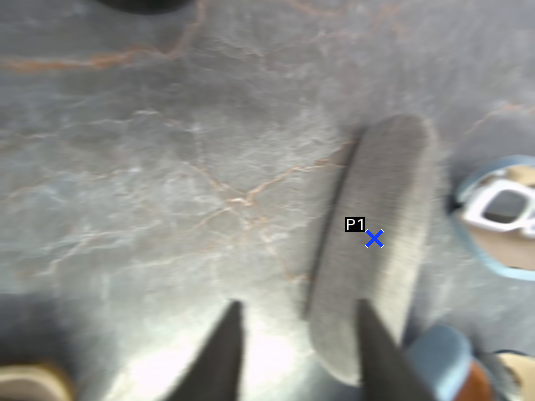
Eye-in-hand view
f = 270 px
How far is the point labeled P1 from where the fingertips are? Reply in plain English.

I'd put it at 80 mm.

